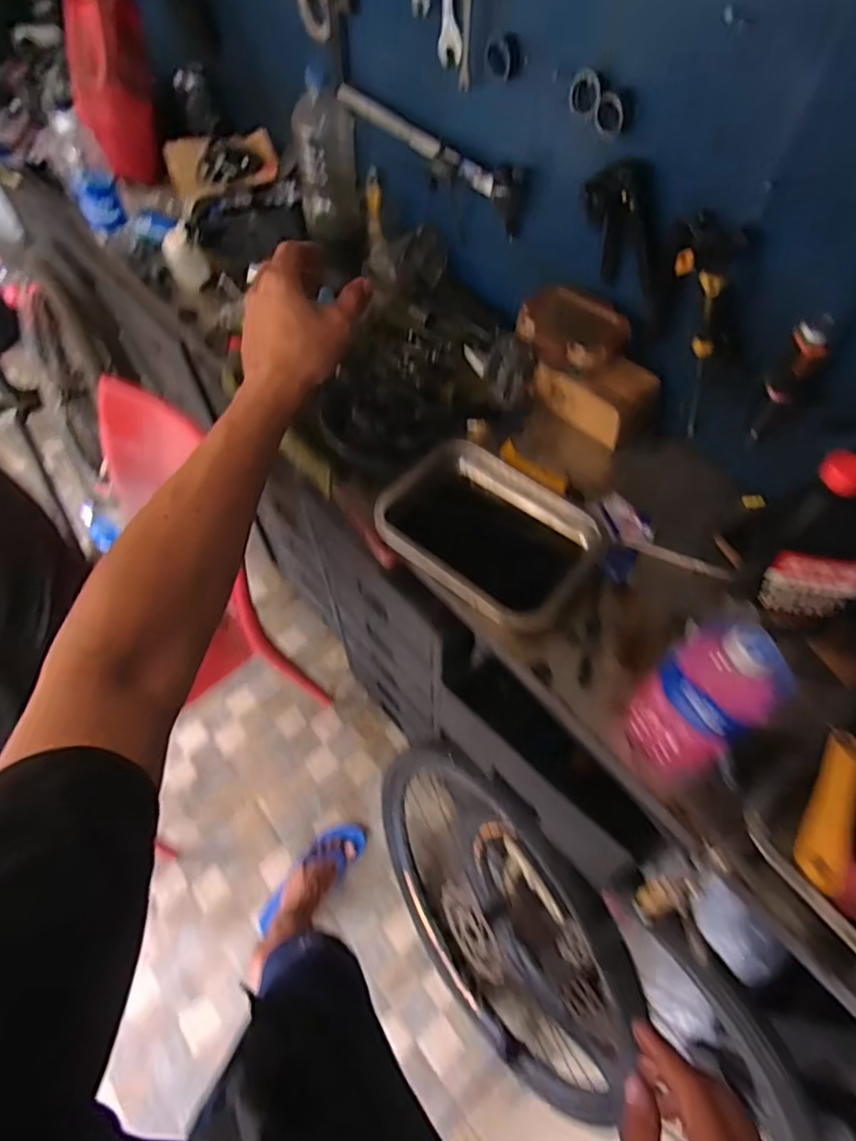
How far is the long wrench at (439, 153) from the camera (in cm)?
86.9
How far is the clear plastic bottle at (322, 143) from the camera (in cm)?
88.9
